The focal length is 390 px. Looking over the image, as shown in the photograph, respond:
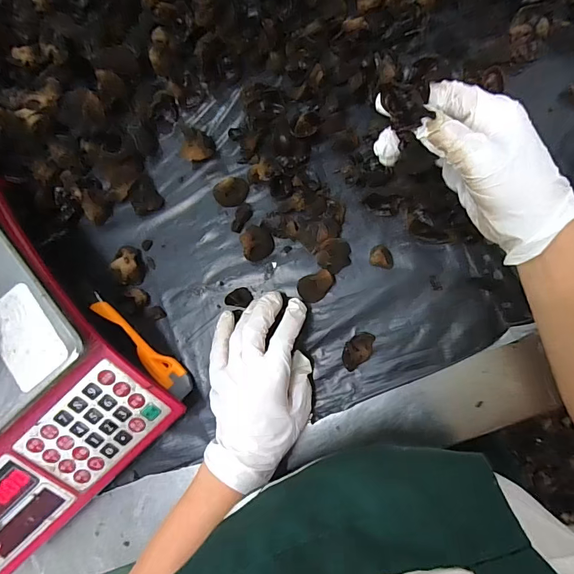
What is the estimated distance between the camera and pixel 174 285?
422 mm

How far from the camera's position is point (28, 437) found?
0.35 metres

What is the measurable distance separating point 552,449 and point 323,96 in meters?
0.42

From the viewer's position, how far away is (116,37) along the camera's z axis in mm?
441

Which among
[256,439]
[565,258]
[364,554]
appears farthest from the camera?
[256,439]

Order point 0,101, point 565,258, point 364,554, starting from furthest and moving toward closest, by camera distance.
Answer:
1. point 0,101
2. point 565,258
3. point 364,554

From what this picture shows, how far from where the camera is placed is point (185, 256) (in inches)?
16.58

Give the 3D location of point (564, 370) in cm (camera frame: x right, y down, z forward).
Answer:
(21.5, 6.5, 30.3)

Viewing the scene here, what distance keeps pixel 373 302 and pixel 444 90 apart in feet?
0.62

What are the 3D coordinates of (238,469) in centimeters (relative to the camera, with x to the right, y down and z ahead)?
(-4.2, 15.7, 33.6)

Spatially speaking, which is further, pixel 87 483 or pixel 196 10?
pixel 196 10

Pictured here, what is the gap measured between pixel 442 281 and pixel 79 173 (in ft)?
1.36

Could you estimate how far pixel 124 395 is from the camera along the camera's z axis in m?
0.35

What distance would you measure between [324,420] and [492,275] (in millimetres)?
212

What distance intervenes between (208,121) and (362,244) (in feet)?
0.72

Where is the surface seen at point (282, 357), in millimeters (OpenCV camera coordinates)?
(-4, 62, 339)

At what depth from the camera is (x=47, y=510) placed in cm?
36.7

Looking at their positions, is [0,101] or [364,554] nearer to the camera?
[364,554]

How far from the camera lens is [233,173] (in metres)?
0.42

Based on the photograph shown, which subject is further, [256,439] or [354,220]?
[354,220]

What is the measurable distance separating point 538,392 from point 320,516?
0.24m

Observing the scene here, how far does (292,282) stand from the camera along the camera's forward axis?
403 mm

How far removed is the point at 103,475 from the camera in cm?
36.9
